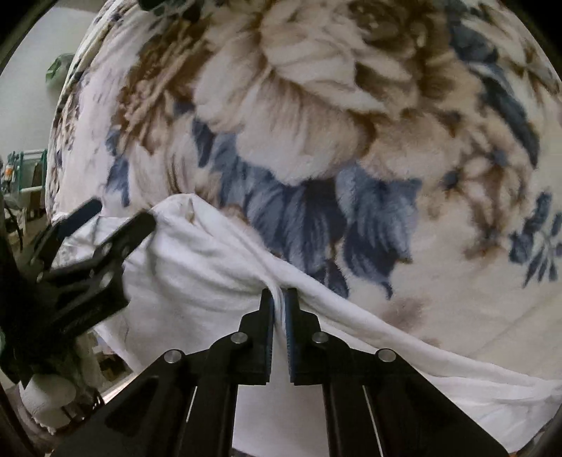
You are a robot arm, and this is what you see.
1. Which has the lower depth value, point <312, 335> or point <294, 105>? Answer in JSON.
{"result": "point <312, 335>"}
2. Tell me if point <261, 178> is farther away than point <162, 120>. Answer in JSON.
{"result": false}
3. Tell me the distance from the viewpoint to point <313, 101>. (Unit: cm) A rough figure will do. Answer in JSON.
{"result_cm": 12}
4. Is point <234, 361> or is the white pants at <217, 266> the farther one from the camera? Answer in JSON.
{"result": "white pants at <217, 266>"}
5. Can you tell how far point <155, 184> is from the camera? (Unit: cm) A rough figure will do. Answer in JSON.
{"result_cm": 18}
